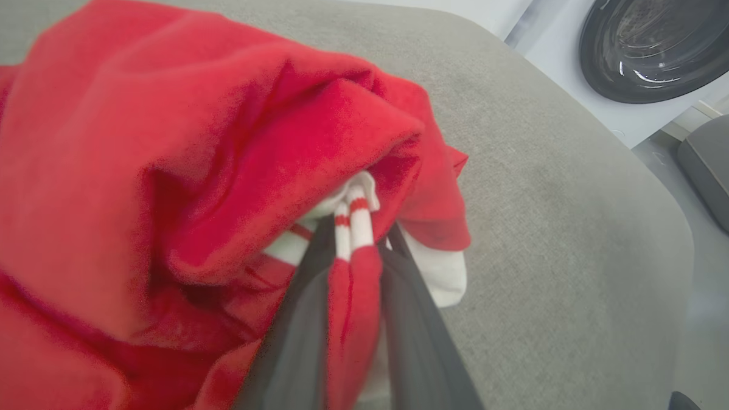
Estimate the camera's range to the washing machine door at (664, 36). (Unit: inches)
27.6 in
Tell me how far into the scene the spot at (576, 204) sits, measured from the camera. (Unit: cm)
23.6 cm
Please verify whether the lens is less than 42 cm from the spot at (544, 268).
yes
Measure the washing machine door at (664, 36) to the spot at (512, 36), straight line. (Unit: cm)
39.1 cm
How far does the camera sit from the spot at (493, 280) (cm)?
16.2 cm
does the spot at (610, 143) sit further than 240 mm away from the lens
yes
